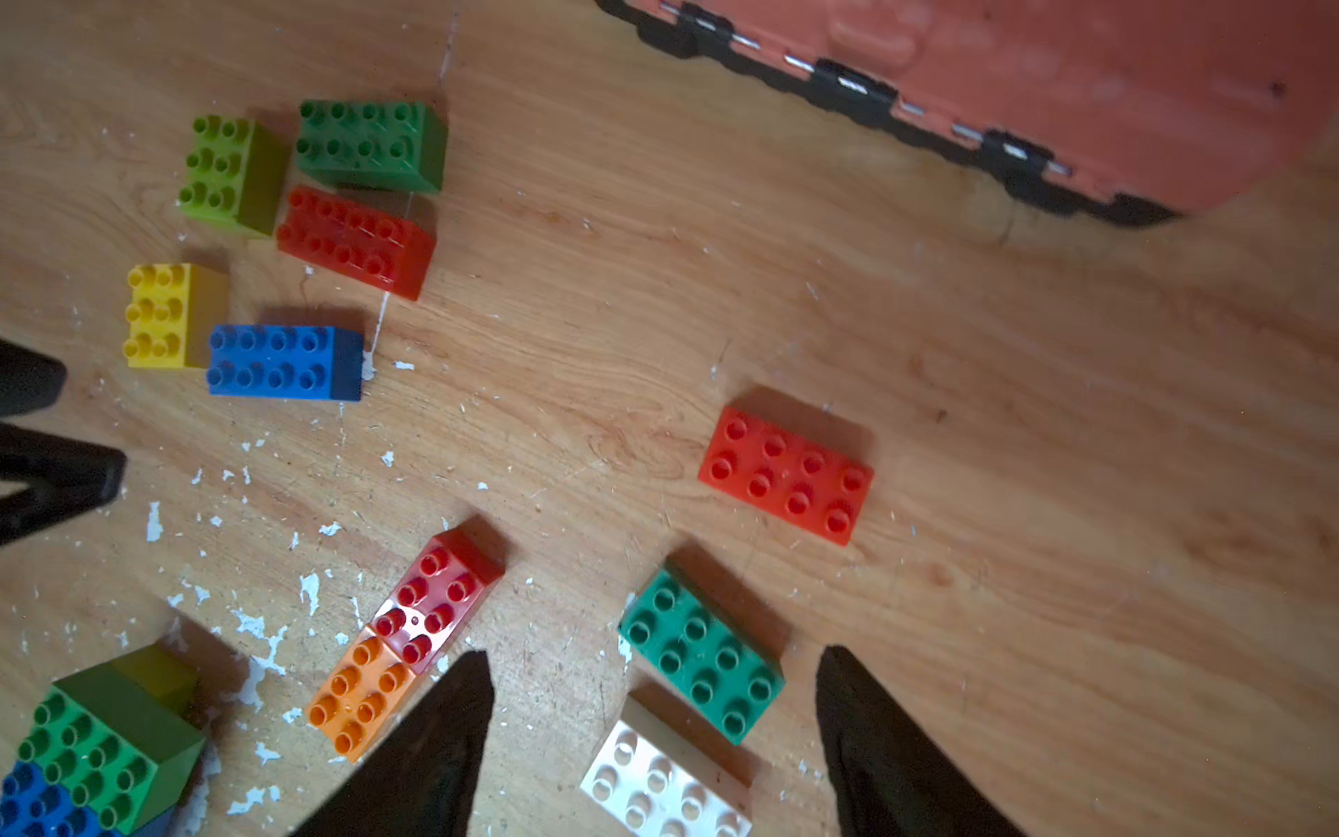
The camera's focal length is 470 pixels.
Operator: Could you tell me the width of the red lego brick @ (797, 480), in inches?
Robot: Looks like 1.2 inches.
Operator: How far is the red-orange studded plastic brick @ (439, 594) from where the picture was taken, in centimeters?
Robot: Depth: 20.8 centimeters.
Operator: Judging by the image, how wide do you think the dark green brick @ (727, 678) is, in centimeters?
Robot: About 3.3 centimeters.
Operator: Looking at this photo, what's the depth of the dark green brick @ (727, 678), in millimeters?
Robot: 189 millimeters or so.
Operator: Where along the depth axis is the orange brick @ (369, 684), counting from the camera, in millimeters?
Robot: 210 millimeters.
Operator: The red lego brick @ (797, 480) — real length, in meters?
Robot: close to 0.064 meters
